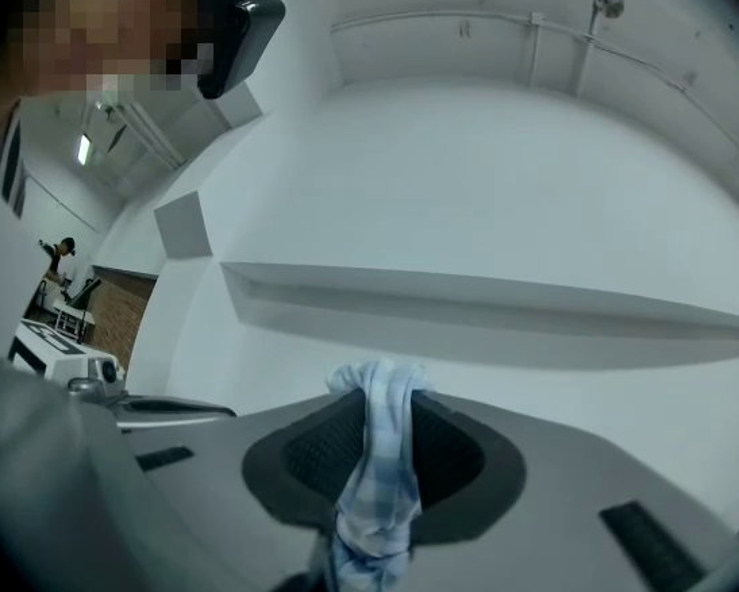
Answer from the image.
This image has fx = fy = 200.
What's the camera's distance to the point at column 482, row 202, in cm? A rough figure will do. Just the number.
41

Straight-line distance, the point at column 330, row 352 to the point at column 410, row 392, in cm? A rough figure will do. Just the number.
46

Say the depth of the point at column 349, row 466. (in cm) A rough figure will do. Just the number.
9

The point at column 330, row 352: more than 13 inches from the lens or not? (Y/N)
Y

